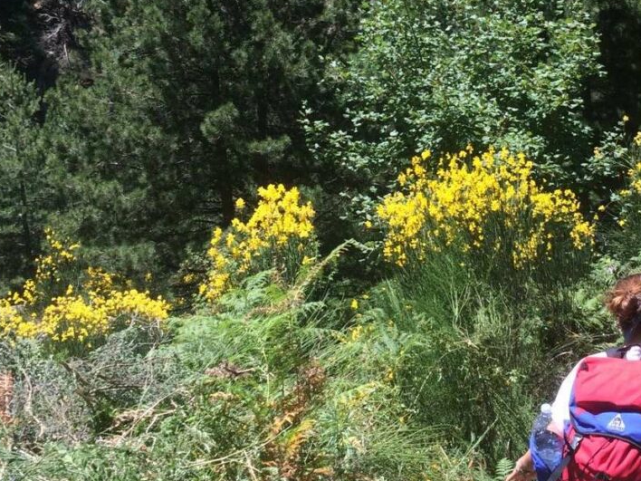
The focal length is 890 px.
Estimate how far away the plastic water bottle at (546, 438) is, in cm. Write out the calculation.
Edge pixels: (540, 405), (558, 465)
Actual span ≈ 18.9 cm
Span in the image = √((558 - 540)² + (465 - 405)²) = 63 px
Depth = focal length × actual span / span in the image = 890 × 18.9 / 63 = 267.0 cm
